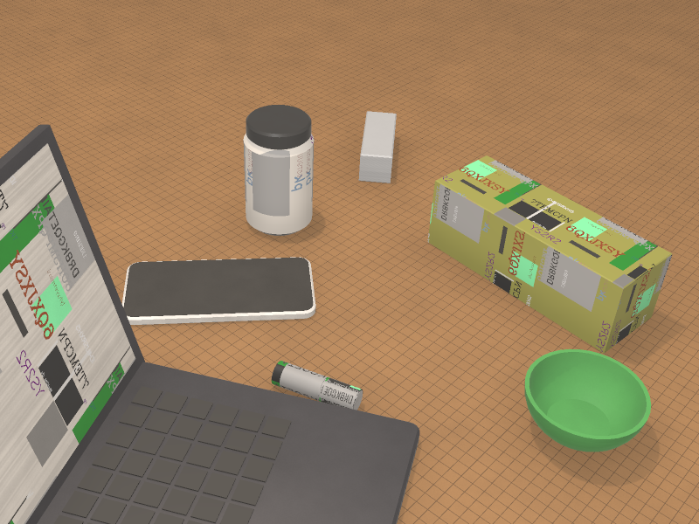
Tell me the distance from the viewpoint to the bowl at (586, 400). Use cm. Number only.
64.8
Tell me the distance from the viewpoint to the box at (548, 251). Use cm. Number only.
69.6
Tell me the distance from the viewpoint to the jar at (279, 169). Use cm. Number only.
75.1
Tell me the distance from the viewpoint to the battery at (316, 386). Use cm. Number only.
63.1
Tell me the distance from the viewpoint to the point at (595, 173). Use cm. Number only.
91.2
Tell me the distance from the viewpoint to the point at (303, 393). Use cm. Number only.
63.6
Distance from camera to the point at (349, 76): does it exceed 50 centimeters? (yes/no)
Yes
